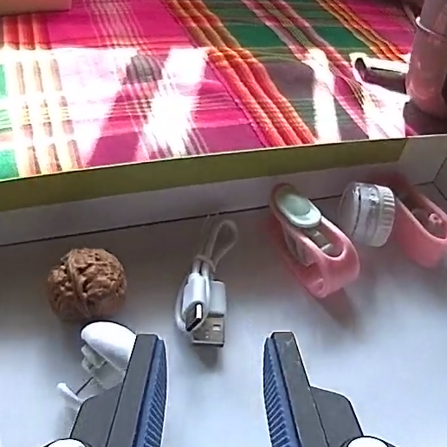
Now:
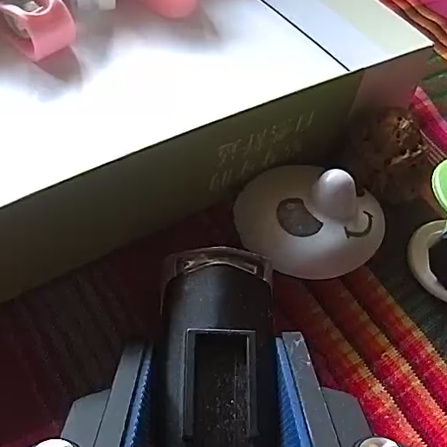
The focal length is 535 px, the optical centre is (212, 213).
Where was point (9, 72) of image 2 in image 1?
[287, 298]
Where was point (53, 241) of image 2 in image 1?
out of view
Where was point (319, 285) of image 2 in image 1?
out of view
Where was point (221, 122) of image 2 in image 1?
out of view
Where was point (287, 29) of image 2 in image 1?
out of view
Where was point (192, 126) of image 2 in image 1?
out of view
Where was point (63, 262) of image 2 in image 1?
out of view
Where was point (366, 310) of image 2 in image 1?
out of view
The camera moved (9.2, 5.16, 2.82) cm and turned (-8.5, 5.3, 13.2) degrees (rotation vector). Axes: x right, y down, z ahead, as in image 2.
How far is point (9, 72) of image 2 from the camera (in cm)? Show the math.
Match in image 1: (287, 298)
Lens distortion: too large to triangulate
Depth ~ 18.8 cm
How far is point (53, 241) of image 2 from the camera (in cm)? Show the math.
Match in image 1: out of view, so can't triangulate
Depth ~ 12.4 cm
